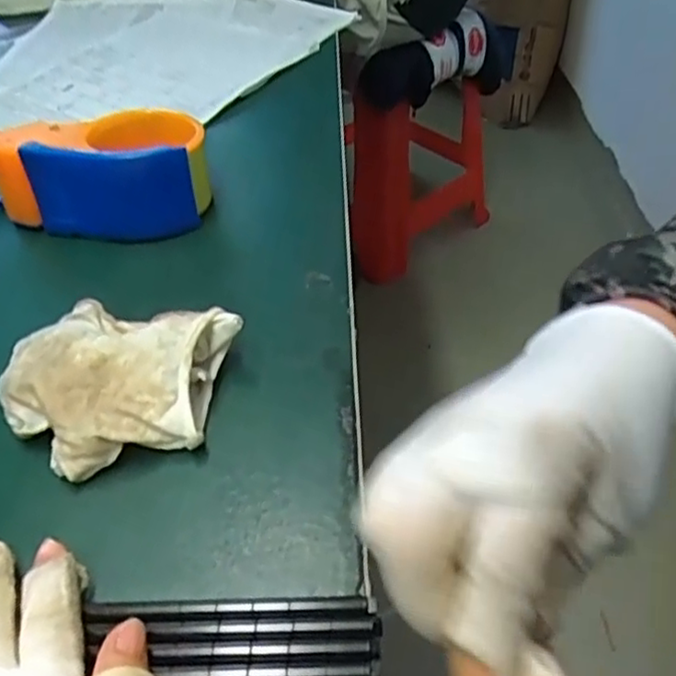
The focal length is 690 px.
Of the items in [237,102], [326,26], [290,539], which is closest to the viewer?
[290,539]

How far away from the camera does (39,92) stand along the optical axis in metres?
0.609

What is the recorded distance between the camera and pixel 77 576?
0.264 m

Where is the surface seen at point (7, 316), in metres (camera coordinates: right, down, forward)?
(-0.198, -0.013, 0.411)

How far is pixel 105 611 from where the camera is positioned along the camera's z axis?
0.866 feet

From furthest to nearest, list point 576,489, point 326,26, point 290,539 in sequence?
point 326,26
point 290,539
point 576,489

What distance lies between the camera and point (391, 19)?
1250mm

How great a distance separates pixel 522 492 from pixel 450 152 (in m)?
1.714

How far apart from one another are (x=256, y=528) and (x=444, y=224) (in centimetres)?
154.1

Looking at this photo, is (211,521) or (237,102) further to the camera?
(237,102)

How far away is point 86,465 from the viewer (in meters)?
0.308

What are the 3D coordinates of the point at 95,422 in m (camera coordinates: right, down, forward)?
(-0.109, 0.038, 0.308)

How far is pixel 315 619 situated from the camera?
257 millimetres

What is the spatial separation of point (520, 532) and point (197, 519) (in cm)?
15.9

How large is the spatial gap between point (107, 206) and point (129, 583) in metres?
0.254

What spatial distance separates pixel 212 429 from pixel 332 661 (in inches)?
4.97

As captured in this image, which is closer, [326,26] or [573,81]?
[326,26]

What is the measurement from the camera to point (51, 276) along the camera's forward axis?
1.417 feet

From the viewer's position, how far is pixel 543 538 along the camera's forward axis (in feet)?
0.603

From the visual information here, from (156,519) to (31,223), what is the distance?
0.256 meters

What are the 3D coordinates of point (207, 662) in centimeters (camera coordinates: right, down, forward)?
(-4.7, 11.6, 24.7)

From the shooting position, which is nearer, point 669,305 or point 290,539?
point 669,305

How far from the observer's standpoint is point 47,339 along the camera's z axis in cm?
34.5
